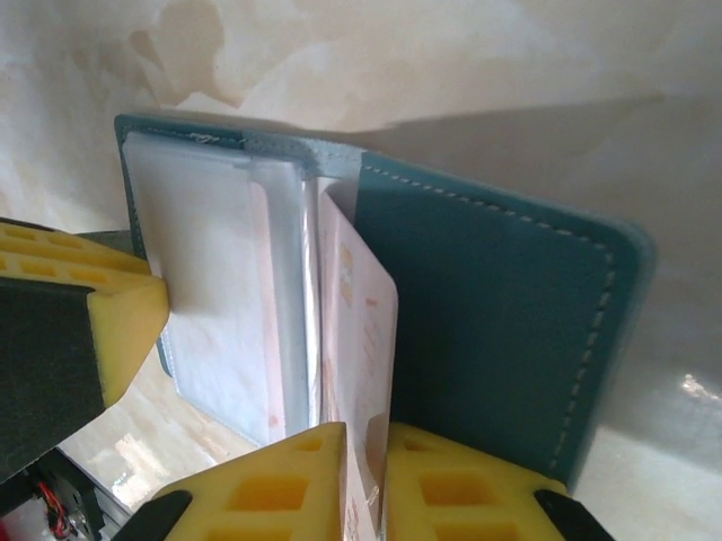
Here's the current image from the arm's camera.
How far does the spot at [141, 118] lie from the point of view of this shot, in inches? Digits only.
5.4

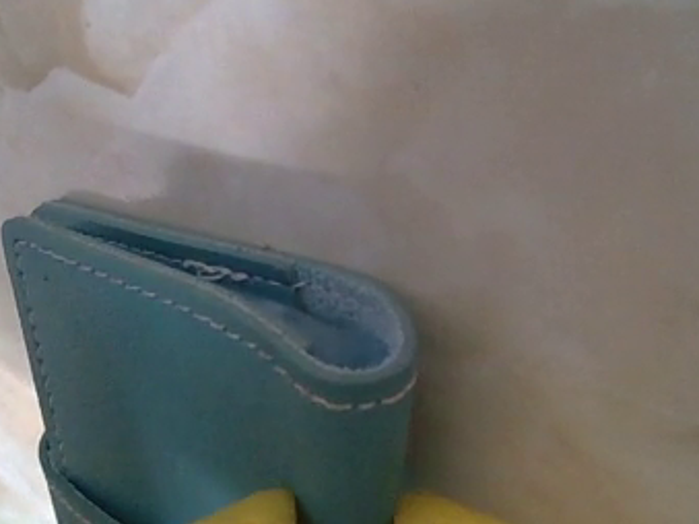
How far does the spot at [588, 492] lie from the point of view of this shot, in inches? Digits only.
3.4

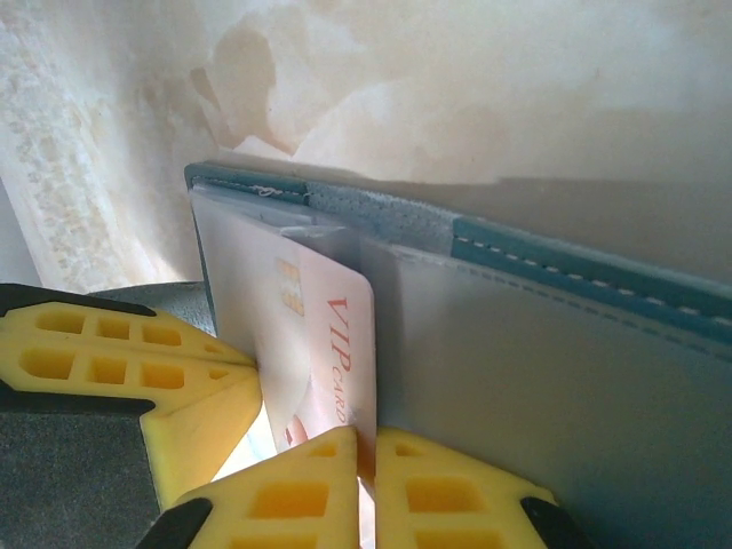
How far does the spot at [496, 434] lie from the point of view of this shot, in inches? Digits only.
3.0

